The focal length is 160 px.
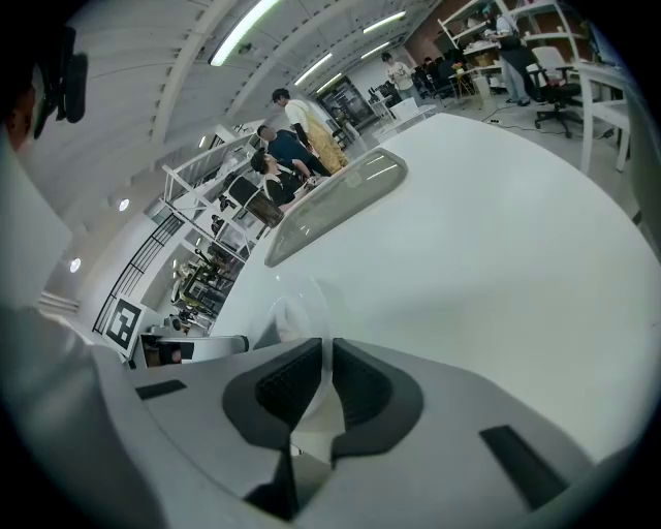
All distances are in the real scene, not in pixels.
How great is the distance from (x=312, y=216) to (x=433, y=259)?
0.300 meters

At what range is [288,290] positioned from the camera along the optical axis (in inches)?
9.71

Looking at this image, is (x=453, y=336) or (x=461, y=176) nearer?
(x=453, y=336)

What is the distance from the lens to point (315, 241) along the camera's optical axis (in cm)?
28.4

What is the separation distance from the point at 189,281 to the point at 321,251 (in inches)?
127.29

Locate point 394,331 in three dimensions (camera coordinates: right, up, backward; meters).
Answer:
(0.050, -0.055, -0.111)

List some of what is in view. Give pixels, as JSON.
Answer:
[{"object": "plate", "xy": [293, 309]}]

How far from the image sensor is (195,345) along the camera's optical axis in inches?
4.77

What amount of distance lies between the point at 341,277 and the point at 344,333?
0.067 metres

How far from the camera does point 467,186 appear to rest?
13.1 centimetres

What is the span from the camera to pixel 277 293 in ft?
0.875

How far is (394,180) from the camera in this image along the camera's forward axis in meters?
0.214

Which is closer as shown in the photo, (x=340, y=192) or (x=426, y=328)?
(x=426, y=328)

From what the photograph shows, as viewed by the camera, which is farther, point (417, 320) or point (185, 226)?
point (185, 226)

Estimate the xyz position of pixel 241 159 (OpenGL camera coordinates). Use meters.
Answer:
(-1.485, 1.689, -2.142)

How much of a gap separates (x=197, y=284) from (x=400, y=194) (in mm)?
4322

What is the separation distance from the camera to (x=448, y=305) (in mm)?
94

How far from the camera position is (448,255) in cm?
11.3
